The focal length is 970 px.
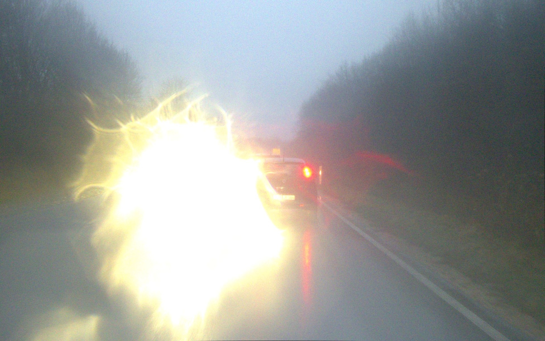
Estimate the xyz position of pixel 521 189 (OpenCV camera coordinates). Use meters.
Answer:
(7.56, 0.68, 29.29)

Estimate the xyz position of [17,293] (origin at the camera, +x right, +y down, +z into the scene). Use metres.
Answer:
(-2.79, 1.38, 10.68)

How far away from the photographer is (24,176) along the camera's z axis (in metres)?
38.5

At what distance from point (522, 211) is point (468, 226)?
7.47m

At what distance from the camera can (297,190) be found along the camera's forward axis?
2274 centimetres

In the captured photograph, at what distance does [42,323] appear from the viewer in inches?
346

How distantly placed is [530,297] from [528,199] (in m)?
17.9

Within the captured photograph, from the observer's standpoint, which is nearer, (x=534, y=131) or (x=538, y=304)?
(x=538, y=304)

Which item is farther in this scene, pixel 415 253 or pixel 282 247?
pixel 282 247

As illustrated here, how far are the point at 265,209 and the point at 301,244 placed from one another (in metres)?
1.17

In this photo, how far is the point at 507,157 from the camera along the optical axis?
33494mm

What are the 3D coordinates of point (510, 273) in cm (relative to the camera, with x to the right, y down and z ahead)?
(300, 132, 1213)

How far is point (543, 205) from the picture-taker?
86.7 feet

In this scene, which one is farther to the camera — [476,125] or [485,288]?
[476,125]

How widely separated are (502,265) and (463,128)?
78.1 feet

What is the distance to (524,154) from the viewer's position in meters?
33.0

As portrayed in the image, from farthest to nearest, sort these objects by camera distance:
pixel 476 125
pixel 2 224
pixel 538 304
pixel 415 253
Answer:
1. pixel 476 125
2. pixel 2 224
3. pixel 415 253
4. pixel 538 304

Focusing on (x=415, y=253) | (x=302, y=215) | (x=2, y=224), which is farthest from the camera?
(x=302, y=215)

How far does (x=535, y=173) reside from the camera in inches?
1299

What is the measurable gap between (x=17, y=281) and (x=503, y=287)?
5692 mm

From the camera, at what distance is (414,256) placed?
49.1 feet

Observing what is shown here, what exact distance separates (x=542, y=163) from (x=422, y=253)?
14.8m

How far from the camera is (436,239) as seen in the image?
17.5m
